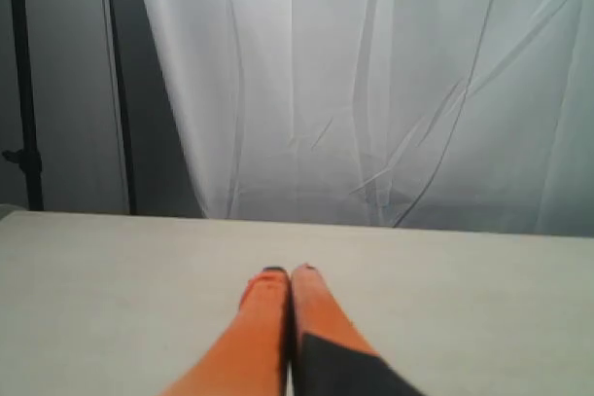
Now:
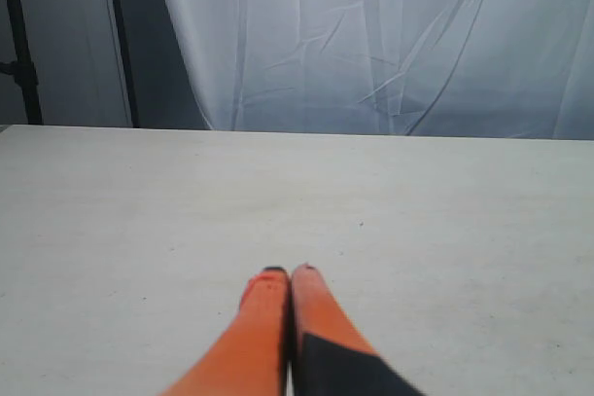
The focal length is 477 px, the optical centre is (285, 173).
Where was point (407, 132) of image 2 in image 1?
[396, 223]
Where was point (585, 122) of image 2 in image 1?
[564, 218]
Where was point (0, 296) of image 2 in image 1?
out of view
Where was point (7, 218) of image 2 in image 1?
[4, 313]
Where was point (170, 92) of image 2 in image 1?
[168, 175]
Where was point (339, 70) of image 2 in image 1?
[330, 164]
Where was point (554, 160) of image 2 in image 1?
[535, 258]
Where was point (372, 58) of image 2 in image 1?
[361, 154]
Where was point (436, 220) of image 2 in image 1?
[423, 321]
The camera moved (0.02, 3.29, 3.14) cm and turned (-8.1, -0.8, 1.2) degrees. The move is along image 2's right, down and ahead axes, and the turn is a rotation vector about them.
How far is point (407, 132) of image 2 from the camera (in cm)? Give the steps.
Match in image 1: (396, 223)
Lens distortion: small
With the camera's turn undone = (396, 223) rotated by (8.1, 0.8, -1.2) degrees = (403, 153)
Shift in y = 153 - 132 = 21 px
Pixels from centre = 153 - 173 = -20 px
Depth = (focal length * move down - pixels from centre * move ahead) / shift = (477 * 3.29 - (-20) * 3.14) / 21 = (1569.33 - (-62.8)) / 21 = 1632.13 / 21 = 77.7 cm
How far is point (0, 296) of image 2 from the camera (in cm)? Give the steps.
Match in image 1: out of view, so can't triangulate
Depth by eye ≈ 39.6 cm
